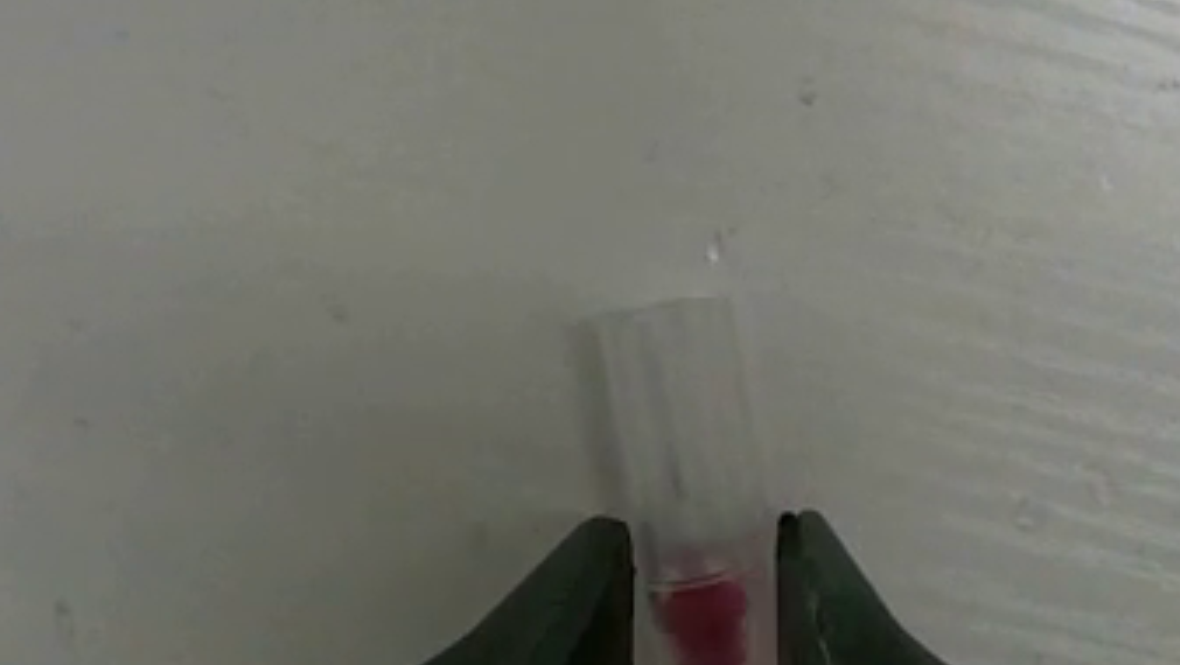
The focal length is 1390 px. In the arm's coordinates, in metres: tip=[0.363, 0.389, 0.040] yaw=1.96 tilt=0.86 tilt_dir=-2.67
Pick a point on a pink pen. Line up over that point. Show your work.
Pink pen: pixel (688, 460)
Going straight down, the gripper lands at: (708, 537)
Offset right in the picture ~ -0.003 m
Offset up in the picture ~ 0.009 m
Picture right, in the arm's axes = (cos(yaw), sin(yaw)) = (cos(1.96), sin(1.96)) = (-0.379, 0.925)
Picture up, in the arm's axes = (-sin(yaw), cos(yaw)) = (-0.925, -0.379)
Move = offset right * picture right + offset up * picture up = -0.003 * (-0.379, 0.925) + 0.009 * (-0.925, -0.379) = (-0.007, -0.006) m
New position = tip + move = (0.363, 0.389) + (-0.007, -0.006) = (0.356, 0.383) m
Length of the move = sqrt((-0.007)**2 + (-0.006)**2) = 0.009 m
Lined up to begin with (within 0.02 m)? 0.009 < 0.02, so yes
